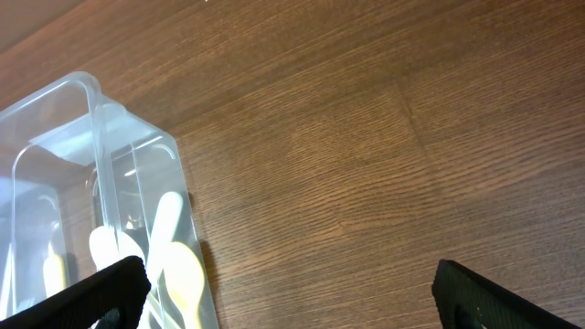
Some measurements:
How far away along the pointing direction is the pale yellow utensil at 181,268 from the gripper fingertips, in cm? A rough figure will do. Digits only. 11
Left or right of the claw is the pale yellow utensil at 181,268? left
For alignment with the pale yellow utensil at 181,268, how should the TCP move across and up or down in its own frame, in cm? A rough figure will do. left by 9, then down by 10
